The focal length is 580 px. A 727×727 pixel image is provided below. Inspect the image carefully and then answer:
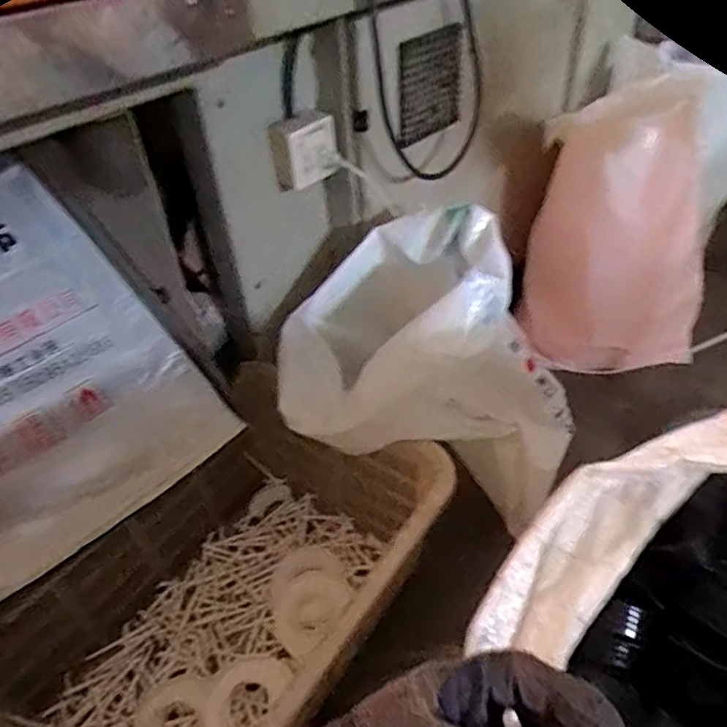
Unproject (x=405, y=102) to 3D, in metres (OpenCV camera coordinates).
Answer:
(0.062, -0.381, 0.846)

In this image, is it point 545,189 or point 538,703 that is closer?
point 538,703

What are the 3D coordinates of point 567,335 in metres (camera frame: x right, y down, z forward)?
(0.456, -0.063, 1.295)

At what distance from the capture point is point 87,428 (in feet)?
2.80

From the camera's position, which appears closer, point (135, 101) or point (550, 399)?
point (135, 101)

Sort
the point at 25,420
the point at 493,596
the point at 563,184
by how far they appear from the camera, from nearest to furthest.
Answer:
the point at 493,596 < the point at 25,420 < the point at 563,184

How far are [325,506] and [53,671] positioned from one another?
0.47m

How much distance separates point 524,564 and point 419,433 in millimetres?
478

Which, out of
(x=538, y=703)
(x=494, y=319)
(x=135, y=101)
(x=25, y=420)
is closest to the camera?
(x=538, y=703)

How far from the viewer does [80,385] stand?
34.44 inches

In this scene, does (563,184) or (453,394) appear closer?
(453,394)

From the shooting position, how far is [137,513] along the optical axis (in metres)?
0.85

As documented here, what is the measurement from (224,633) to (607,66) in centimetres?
133.8

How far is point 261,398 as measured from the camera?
0.96 metres

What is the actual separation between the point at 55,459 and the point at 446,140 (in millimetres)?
761

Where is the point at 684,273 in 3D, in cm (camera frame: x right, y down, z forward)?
(63.1, -17.8, 113.8)

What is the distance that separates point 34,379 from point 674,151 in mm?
1081

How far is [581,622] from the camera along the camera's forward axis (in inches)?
14.75

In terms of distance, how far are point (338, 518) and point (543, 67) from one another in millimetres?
967

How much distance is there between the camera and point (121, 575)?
2.908ft

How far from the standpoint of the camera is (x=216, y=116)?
70.8cm

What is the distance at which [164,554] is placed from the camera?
0.96 m

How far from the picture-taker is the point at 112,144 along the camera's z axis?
686 millimetres
